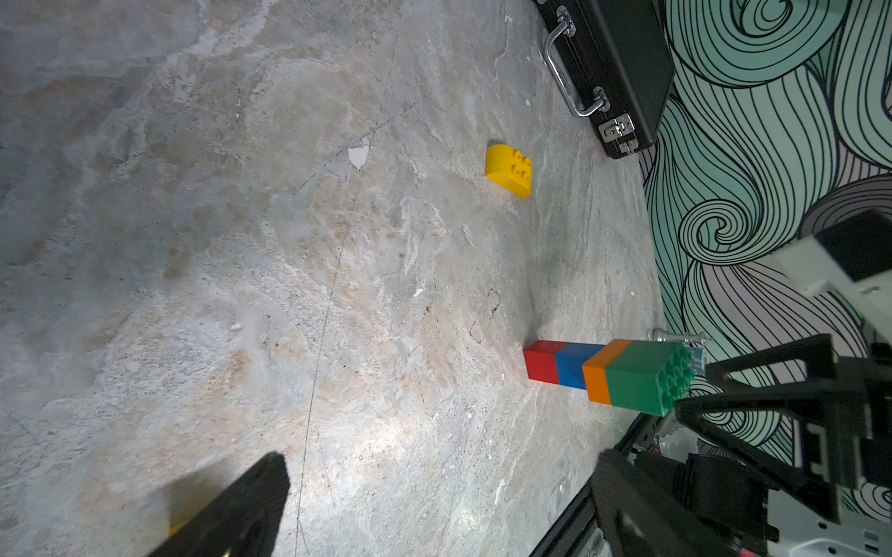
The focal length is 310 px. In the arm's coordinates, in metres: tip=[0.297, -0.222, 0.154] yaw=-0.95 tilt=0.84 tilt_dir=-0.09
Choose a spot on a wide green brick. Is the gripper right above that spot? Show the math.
Wide green brick: pixel (648, 374)
Where the gripper would land: (313, 387)
Offset right in the image ≈ 0.212 m
Offset up in the image ≈ 0.004 m
Image right, in the arm's axes = (cos(yaw), sin(yaw)) = (cos(-0.95), sin(-0.95)) = (0.582, -0.813)
Image up, in the arm's axes = (-sin(yaw), cos(yaw)) = (0.813, 0.582)
Move = offset right * image right + offset up * image up = 0.212 * (0.582, -0.813) + 0.004 * (0.813, 0.582) = (0.127, -0.170) m
Target = tip + move = (0.297, -0.222) + (0.127, -0.170) = (0.424, -0.392) m
Distance to move = sqrt(0.127^2 + (-0.170)^2) = 0.212 m
Lined up (within 0.02 m)? 0.212 >= 0.02, so no
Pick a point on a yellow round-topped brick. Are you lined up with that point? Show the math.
Yellow round-topped brick: pixel (509, 167)
Where the gripper would land: (313, 387)
Offset right in the image ≈ 0.179 m
Offset up in the image ≈ 0.193 m
Image right, in the arm's axes = (cos(yaw), sin(yaw)) = (cos(-0.95), sin(-0.95)) = (0.582, -0.813)
Image up, in the arm's axes = (-sin(yaw), cos(yaw)) = (0.813, 0.582)
Move = offset right * image right + offset up * image up = 0.179 * (0.582, -0.813) + 0.193 * (0.813, 0.582) = (0.261, -0.033) m
Target = tip + move = (0.297, -0.222) + (0.261, -0.033) = (0.558, -0.255) m
Distance to move = sqrt(0.261^2 + (-0.033)^2) = 0.263 m
Lined up (within 0.02 m)? 0.263 >= 0.02, so no
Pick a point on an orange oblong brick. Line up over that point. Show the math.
Orange oblong brick: pixel (596, 366)
Where the gripper would land: (313, 387)
Offset right in the image ≈ 0.209 m
Offset up in the image ≈ 0.007 m
Image right, in the arm's axes = (cos(yaw), sin(yaw)) = (cos(-0.95), sin(-0.95)) = (0.582, -0.813)
Image up, in the arm's axes = (-sin(yaw), cos(yaw)) = (0.813, 0.582)
Move = offset right * image right + offset up * image up = 0.209 * (0.582, -0.813) + 0.007 * (0.813, 0.582) = (0.127, -0.166) m
Target = tip + move = (0.297, -0.222) + (0.127, -0.166) = (0.424, -0.388) m
Distance to move = sqrt(0.127^2 + (-0.166)^2) = 0.209 m
Lined up to begin with (within 0.02 m)? 0.209 >= 0.02, so no
